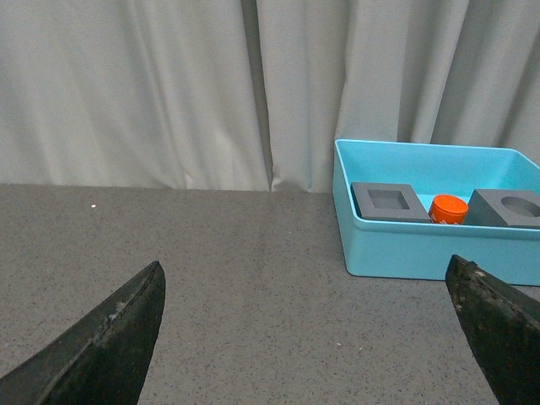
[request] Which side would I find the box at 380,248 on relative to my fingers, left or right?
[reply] Right
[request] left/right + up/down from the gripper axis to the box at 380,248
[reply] Right by 0.130 m, then down by 0.190 m
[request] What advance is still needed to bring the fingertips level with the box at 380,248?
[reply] 0.263 m
